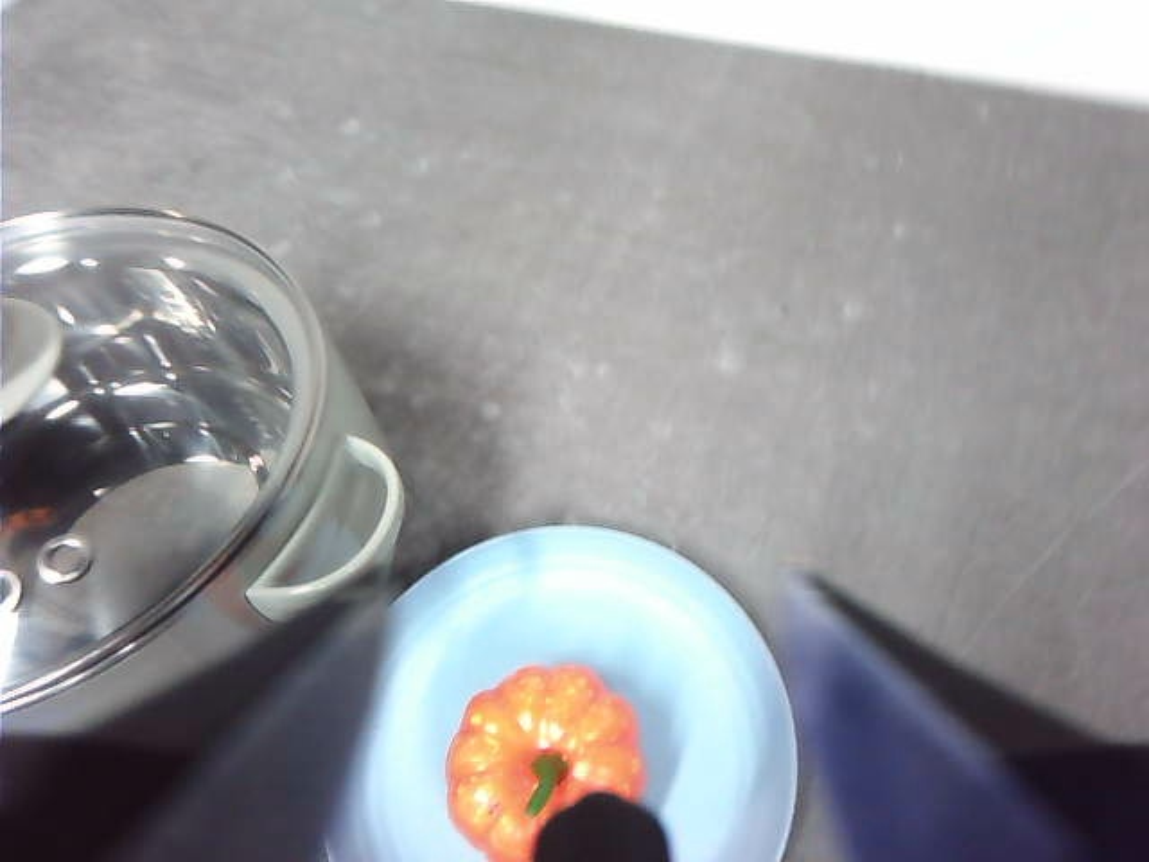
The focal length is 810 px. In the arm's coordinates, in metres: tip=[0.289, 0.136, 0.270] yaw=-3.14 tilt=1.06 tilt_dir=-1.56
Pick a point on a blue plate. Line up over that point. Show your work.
Blue plate: pixel (604, 600)
Going straight down, the gripper lands: below the picture
Gap right in the picture ≈ 0.006 m
Gap up in the picture ≈ 0.120 m
Picture right, in the arm's axes = (cos(yaw), sin(yaw)) = (cos(-3.14), sin(-3.14)) = (-1.000, -0.002)
Picture up, in the arm's axes = (-sin(yaw), cos(yaw)) = (0.002, -1.000)
Move = gap right × picture right + gap up × picture up = 0.006 × (-1.000, -0.002) + 0.120 × (0.002, -1.000) = (-0.006, -0.120) m
New position = tip + move = (0.289, 0.136) + (-0.006, -0.120) = (0.283, 0.016) m
Distance to move = √((-0.006)² + (-0.120)²) = 0.120 m
Lined up already (within 0.02 m)? 0.120 ≥ 0.02, so no
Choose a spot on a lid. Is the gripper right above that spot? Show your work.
Lid: pixel (153, 431)
Going straight down, the gripper lands: below the picture
Gap right in the picture ≈ -0.230 m
Gap up in the picture ≈ 0.203 m
Picture right, in the arm's axes = (cos(yaw), sin(yaw)) = (cos(-3.14), sin(-3.14)) = (-1.000, -0.002)
Picture up, in the arm's axes = (-sin(yaw), cos(yaw)) = (0.002, -1.000)
Move = gap right × picture right + gap up × picture up = -0.230 × (-1.000, -0.002) + 0.203 × (0.002, -1.000) = (0.230, -0.203) m
New position = tip + move = (0.289, 0.136) + (0.230, -0.203) = (0.519, -0.067) m
Distance to move = √(0.230² + (-0.203)²) = 0.307 m
Lined up (within 0.02 m)? 0.307 ≥ 0.02, so no
